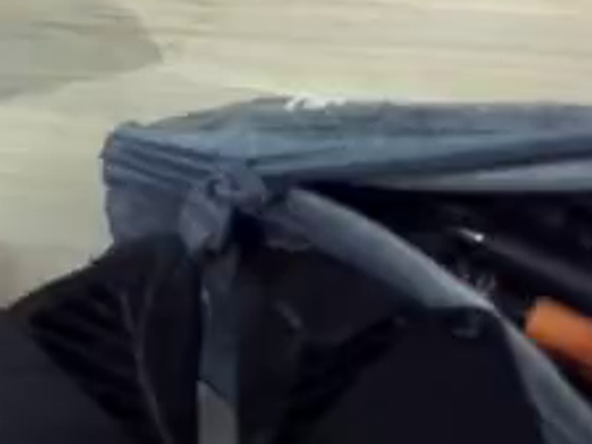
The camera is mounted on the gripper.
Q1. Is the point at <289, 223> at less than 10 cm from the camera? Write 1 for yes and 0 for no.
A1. 0

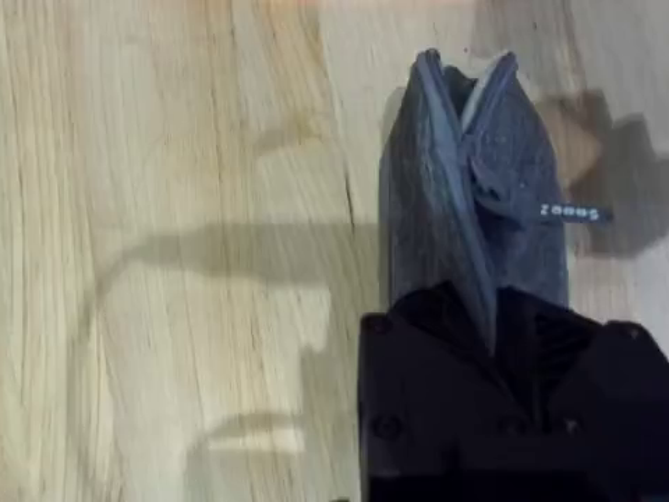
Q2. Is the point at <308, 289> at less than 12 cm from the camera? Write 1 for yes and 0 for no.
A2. 0

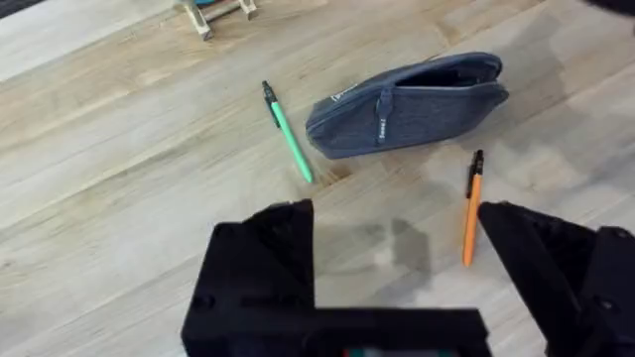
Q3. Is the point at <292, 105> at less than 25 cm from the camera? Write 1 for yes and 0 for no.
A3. 0

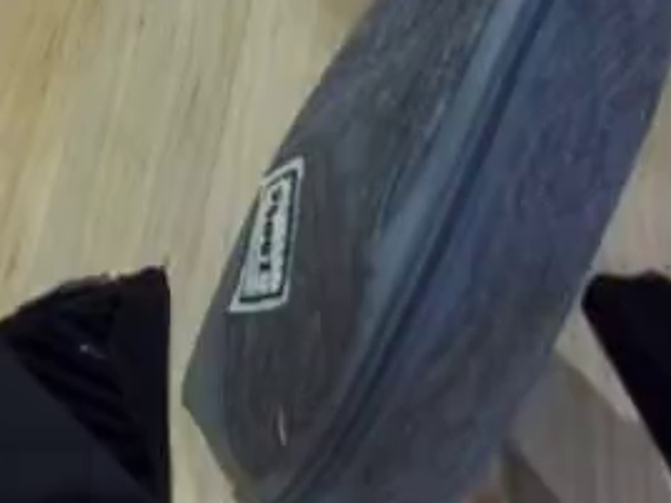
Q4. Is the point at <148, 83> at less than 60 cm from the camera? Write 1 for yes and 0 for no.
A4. 1

